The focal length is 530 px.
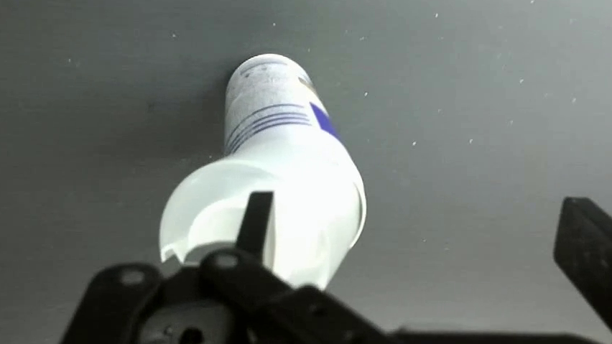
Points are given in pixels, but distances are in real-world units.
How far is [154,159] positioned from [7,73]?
0.11m

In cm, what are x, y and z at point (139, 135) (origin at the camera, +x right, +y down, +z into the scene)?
(-11.7, -2.6, 37.4)

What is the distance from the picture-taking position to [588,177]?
1.451 ft

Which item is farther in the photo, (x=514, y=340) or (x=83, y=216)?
(x=83, y=216)

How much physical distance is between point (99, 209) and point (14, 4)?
0.490ft

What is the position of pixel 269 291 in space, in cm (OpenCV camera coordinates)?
(-0.7, 2.3, 10.2)

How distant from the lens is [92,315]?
0.10 m

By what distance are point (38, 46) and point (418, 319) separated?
37.6 centimetres

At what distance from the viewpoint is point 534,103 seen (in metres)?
0.41

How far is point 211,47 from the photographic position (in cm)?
35.4

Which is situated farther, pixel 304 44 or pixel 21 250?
pixel 21 250

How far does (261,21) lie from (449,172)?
190mm

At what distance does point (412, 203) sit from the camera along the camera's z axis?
0.43 m

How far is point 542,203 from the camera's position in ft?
1.47

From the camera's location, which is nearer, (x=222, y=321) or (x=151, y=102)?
(x=222, y=321)

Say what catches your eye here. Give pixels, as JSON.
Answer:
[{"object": "lid", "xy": [318, 208]}]

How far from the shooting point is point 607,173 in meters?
0.44

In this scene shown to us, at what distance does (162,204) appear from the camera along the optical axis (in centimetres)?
39.9
